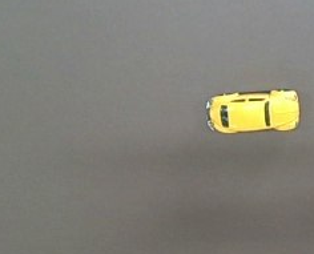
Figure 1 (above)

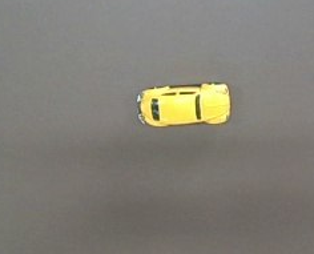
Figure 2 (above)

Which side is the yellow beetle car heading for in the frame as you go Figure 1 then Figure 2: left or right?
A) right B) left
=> B
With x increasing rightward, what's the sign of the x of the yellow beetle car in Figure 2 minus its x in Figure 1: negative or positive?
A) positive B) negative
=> B
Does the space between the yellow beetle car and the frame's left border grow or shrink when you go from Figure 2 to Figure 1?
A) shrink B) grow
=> B
